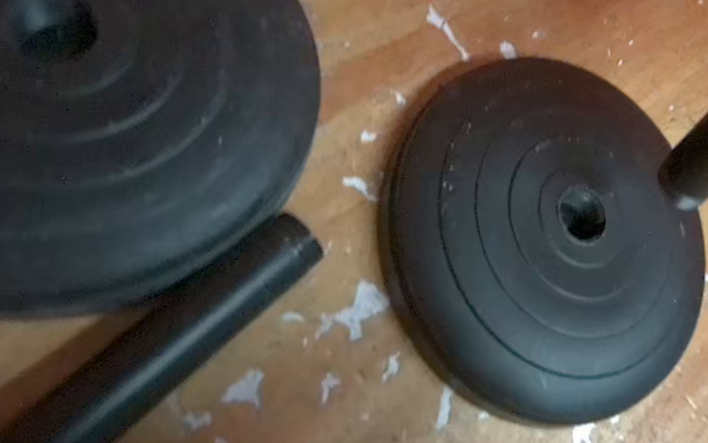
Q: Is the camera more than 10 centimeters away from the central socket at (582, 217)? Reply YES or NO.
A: YES.
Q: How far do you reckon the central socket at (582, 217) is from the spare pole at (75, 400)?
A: I get 13.5 centimeters.
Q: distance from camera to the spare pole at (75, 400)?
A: Roughly 13.6 centimeters.
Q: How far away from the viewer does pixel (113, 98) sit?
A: The depth is 14.7 centimeters.
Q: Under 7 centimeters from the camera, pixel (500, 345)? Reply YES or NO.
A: NO.
